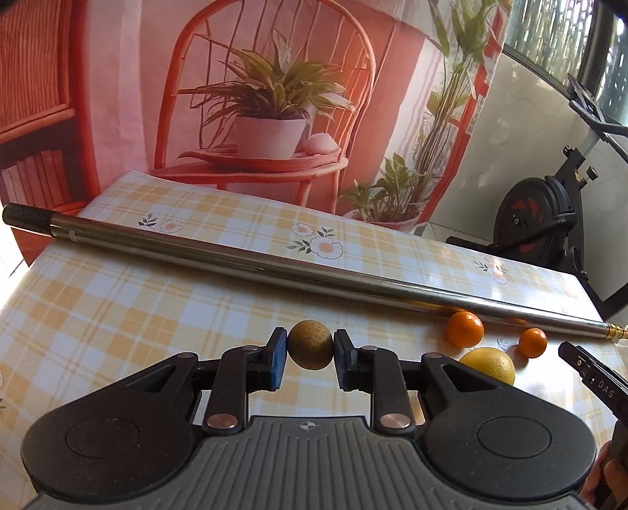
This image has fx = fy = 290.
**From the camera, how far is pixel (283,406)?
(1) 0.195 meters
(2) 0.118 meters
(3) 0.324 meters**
(1)

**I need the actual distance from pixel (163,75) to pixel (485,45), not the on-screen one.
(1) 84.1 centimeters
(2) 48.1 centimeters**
(1)

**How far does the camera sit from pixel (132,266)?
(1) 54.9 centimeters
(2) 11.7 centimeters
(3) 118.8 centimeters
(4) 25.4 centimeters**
(4)

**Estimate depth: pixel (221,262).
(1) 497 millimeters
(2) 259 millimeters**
(2)

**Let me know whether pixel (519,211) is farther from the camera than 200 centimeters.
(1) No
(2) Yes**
(1)

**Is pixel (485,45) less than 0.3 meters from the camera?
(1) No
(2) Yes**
(1)

